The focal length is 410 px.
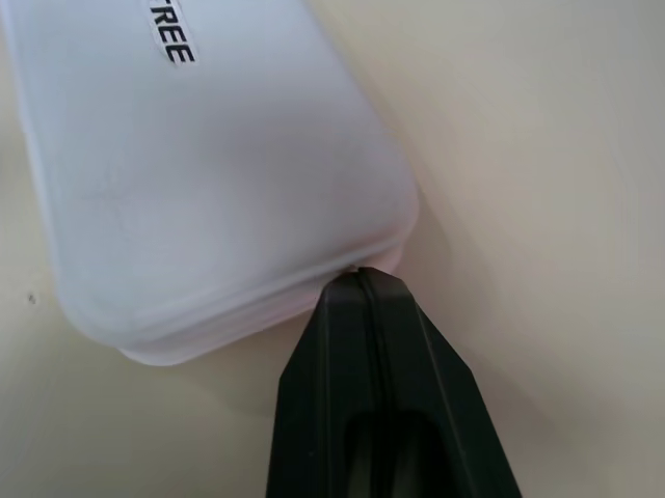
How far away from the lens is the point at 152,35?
106 millimetres

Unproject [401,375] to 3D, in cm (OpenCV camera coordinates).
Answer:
(1.1, 1.9, 6.0)

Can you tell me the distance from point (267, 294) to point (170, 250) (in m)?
0.022

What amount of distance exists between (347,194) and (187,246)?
0.036 meters

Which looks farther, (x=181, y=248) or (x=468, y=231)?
(x=468, y=231)

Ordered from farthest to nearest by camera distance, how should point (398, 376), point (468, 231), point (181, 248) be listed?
point (468, 231)
point (181, 248)
point (398, 376)

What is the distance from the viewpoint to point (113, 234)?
0.083 meters

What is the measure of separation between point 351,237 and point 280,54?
2.26 inches

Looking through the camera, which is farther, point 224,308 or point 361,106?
point 361,106

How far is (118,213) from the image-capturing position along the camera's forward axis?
0.279ft

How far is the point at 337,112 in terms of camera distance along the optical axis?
0.104 m

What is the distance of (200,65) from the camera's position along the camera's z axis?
0.342 ft

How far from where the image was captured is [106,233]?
8.3 centimetres

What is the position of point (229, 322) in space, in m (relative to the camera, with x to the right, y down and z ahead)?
(-0.019, 0.015, 0.082)

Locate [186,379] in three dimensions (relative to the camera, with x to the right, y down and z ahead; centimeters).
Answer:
(-3.1, 2.9, 9.0)

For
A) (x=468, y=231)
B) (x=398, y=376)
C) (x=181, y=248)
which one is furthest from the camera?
(x=468, y=231)

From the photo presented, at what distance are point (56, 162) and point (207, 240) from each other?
0.039 meters

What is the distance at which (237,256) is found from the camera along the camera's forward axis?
0.272 ft

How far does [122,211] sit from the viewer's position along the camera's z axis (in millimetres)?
85

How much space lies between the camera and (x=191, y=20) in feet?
0.362

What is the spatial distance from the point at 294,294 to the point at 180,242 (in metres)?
0.026

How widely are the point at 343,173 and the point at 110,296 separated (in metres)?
0.055
